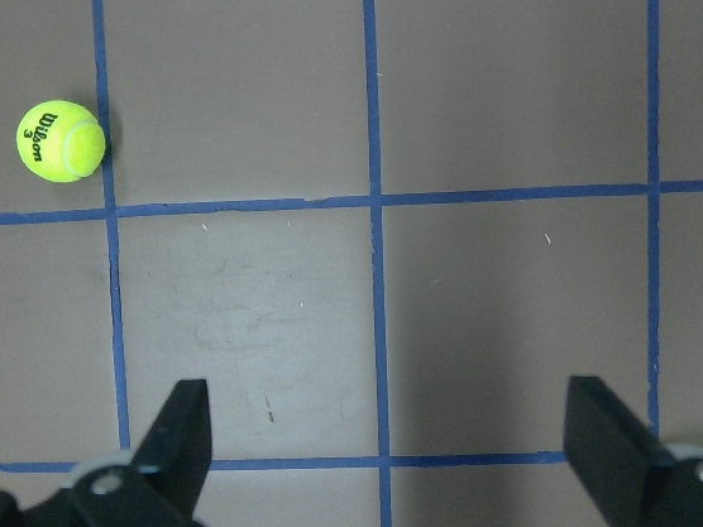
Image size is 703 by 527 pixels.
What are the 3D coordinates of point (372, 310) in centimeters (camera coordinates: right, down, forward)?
(1.8, 4.1, 52.1)

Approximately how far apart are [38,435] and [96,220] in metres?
0.204

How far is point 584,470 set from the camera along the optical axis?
0.137 m

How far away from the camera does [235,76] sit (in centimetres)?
51.3

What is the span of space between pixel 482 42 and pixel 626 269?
0.778 ft

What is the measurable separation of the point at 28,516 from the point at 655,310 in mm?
527

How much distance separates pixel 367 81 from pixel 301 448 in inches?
13.05

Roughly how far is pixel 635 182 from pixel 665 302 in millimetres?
109

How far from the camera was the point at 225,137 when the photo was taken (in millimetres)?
516

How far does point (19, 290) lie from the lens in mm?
527

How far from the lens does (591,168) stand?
520 mm

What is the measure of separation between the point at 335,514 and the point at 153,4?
0.484 meters

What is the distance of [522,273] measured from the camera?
51.7 cm

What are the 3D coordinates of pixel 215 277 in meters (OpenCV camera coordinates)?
(-0.122, 0.012, 0.523)

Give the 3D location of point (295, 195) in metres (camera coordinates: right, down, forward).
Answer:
(-0.050, -0.061, 0.518)

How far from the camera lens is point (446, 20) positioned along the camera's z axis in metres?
0.510

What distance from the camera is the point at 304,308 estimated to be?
1.714 feet

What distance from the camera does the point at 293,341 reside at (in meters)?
0.524
